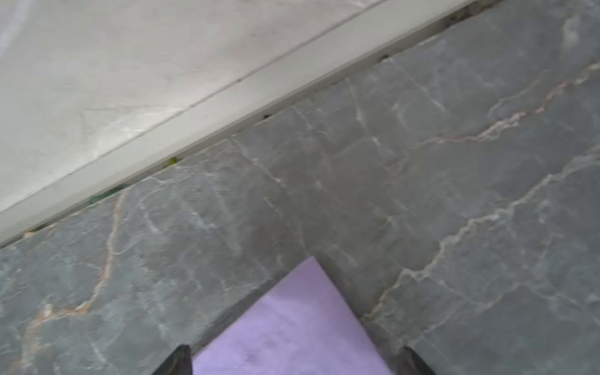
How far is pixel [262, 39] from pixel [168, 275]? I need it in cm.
11.6
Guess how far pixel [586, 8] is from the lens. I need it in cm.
10.8
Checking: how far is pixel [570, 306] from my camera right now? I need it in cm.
9.7
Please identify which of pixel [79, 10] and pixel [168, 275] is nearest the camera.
pixel [79, 10]
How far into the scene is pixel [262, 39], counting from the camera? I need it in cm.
14.0
